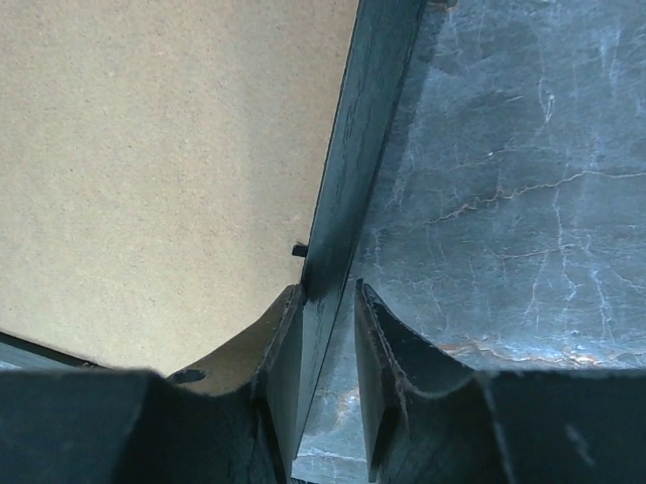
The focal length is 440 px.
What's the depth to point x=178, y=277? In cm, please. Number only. 16.9
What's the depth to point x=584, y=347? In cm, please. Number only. 15.1
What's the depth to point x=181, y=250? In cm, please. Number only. 16.2
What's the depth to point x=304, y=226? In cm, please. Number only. 14.6
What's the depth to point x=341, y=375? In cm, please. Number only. 18.6
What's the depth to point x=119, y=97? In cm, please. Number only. 13.7
